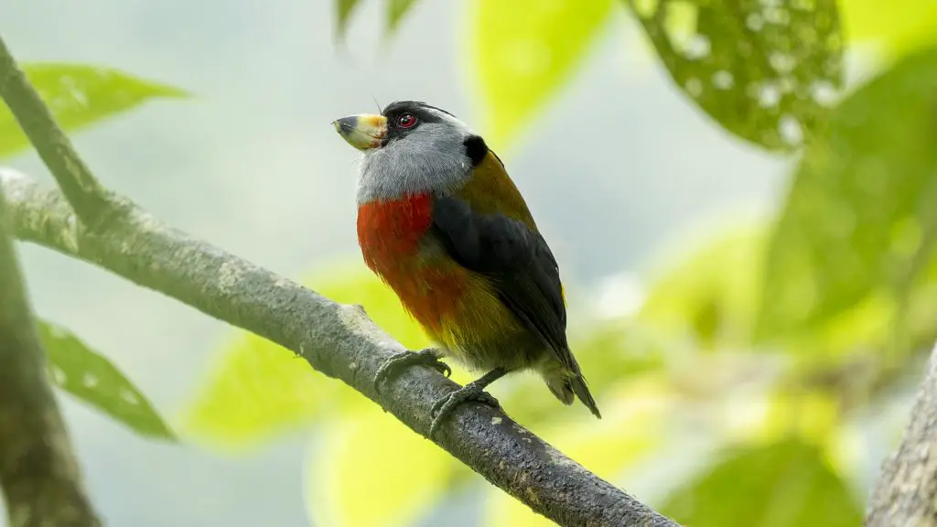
Estimate the bird's real width, not how big it looks in the image. Use millimeters.
=> Something like 69 millimeters.
